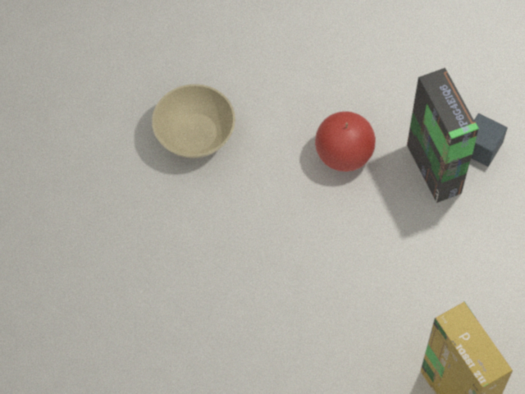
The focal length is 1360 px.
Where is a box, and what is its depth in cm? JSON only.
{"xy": [441, 135], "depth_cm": 165.5}
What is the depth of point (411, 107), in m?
1.845
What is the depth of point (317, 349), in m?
1.691
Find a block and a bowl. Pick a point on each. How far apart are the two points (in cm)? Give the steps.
Block: pixel (487, 139), depth ≈ 177.2 cm
Bowl: pixel (194, 121), depth ≈ 183.5 cm
Offset across the image ≈ 38.6 cm
Depth offset = 183.5 − 177.2 = 6.3 cm
Total distance = √(offset across the image² + depth offset²) = √(38.6² + 6.3²) = 39.1 cm
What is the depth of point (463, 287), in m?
1.726
